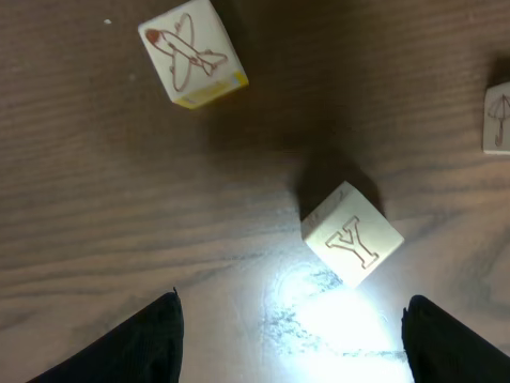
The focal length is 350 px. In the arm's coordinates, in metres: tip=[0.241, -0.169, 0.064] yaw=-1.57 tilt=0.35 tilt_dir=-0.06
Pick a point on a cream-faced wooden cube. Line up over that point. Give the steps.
Cream-faced wooden cube: pixel (350, 234)
Going straight down, the gripper lands at: (289, 243)
Offset right in the picture ≈ 0.024 m
Offset up in the picture ≈ 0.012 m
Picture right, in the arm's axes = (cos(yaw), sin(yaw)) = (cos(-1.57), sin(-1.57)) = (0.001, -1.000)
Picture up, in the arm's axes = (-sin(yaw), cos(yaw)) = (1.000, 0.001)
Move = offset right × picture right + offset up × picture up = 0.024 × (0.001, -1.000) + 0.012 × (1.000, 0.001) = (0.012, -0.024) m
Target = tip + move = (0.241, -0.169) + (0.012, -0.024) = (0.253, -0.193) m
Length of the move = √(0.012² + (-0.024)²) = 0.027 m
Lined up already (within 0.02 m)? 0.027 ≥ 0.02, so no
